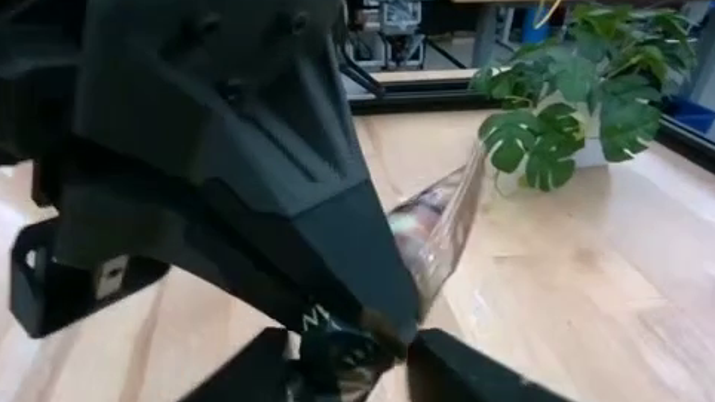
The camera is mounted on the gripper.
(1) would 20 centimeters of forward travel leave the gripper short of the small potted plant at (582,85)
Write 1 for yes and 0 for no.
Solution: 1
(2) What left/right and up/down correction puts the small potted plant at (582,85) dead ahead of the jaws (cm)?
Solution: 21.6 right, 4.9 up
